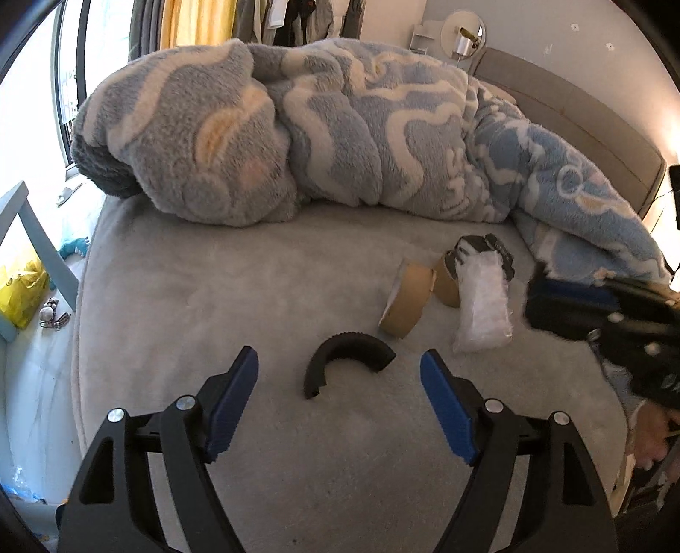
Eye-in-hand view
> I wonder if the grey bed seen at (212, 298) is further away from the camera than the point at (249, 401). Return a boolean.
True
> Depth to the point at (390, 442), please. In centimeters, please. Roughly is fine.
11 centimeters.
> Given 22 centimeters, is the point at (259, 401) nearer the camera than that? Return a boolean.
True
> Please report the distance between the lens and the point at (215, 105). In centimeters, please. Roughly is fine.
12 centimeters.
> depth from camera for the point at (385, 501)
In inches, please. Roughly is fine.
3 inches.
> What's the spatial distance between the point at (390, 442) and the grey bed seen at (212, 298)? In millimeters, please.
131 millimeters.
